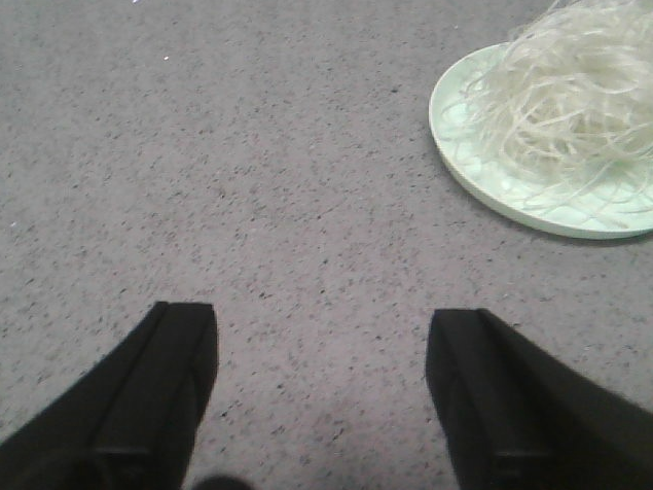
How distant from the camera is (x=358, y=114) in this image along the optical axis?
0.367 meters

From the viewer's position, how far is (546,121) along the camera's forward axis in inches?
10.92

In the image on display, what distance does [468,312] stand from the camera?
0.356ft

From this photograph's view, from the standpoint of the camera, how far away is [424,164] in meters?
0.336

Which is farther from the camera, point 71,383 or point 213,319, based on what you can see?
point 71,383

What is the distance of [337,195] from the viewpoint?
1.057 ft

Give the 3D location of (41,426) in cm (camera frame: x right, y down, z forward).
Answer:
(-4.0, 2.6, 7.3)

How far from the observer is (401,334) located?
266mm

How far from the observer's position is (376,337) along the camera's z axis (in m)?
0.265

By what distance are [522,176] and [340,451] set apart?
19.4 centimetres

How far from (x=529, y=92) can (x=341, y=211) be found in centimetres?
12.8

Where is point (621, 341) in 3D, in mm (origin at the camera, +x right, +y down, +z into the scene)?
(150, 49, 261)

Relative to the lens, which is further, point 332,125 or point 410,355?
point 332,125

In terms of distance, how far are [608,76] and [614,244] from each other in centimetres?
9.5

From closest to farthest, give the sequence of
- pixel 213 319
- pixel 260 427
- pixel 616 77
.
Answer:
pixel 213 319, pixel 260 427, pixel 616 77

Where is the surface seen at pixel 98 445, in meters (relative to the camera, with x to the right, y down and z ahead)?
(-0.031, 0.027, 0.071)

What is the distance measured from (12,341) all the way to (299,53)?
293 millimetres

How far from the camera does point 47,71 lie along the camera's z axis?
405mm

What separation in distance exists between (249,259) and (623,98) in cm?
22.2

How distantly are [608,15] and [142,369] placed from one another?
30.7 centimetres

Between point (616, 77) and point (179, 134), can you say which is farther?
point (179, 134)

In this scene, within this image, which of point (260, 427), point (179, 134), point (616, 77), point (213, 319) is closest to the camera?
point (213, 319)

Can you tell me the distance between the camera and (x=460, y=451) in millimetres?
91
